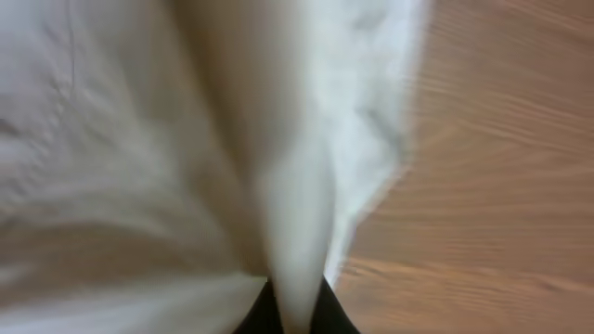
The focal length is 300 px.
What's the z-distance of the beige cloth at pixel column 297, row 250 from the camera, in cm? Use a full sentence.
The z-distance from the camera to the beige cloth at pixel column 297, row 250 is 23.7 centimeters.
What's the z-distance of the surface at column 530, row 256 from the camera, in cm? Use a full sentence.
The z-distance from the camera to the surface at column 530, row 256 is 29.1 centimeters.
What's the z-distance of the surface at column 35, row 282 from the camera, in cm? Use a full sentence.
The z-distance from the camera to the surface at column 35, row 282 is 20.0 centimeters.
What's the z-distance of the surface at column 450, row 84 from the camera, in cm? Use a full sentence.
The z-distance from the camera to the surface at column 450, row 84 is 22.4 centimeters.
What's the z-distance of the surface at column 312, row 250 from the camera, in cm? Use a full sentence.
The z-distance from the camera to the surface at column 312, row 250 is 24.0 centimeters.
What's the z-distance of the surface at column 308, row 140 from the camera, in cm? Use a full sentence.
The z-distance from the camera to the surface at column 308, row 140 is 21.0 centimeters.
